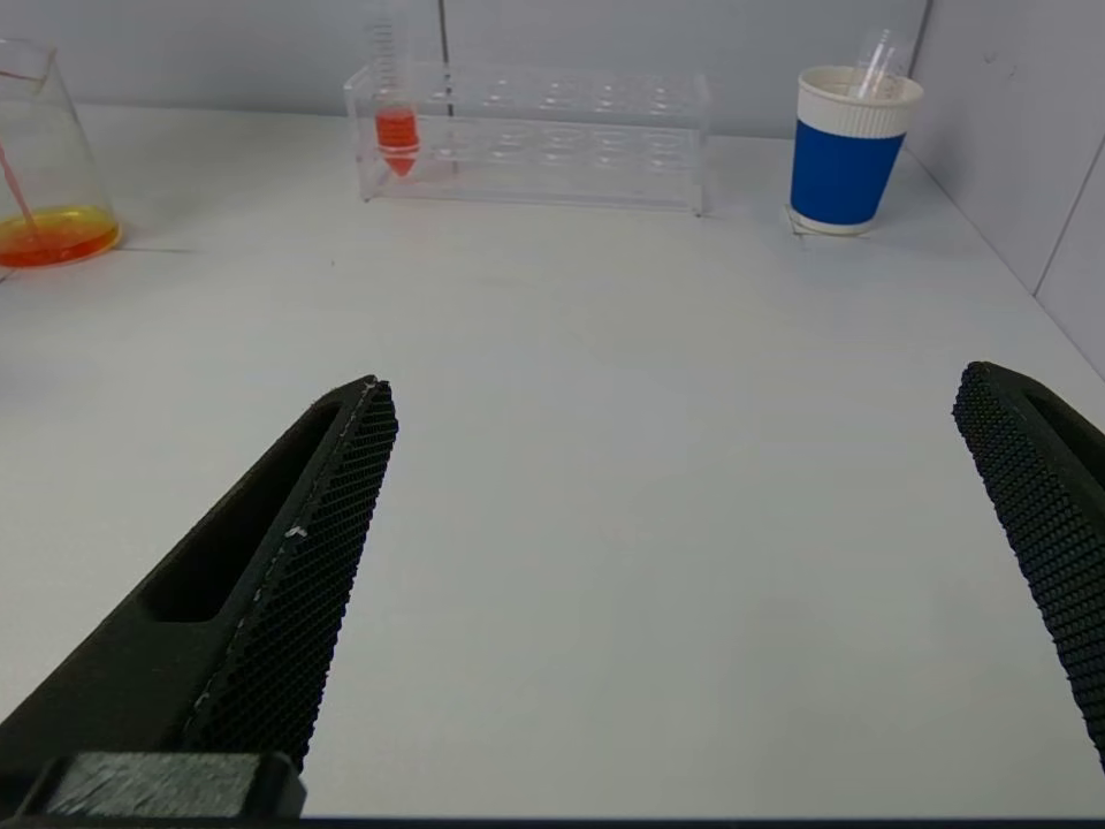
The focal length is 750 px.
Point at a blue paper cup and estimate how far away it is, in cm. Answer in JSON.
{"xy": [850, 130], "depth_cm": 45.3}
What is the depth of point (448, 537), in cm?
28.0
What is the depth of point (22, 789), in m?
0.06
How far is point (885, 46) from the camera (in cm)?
59.7
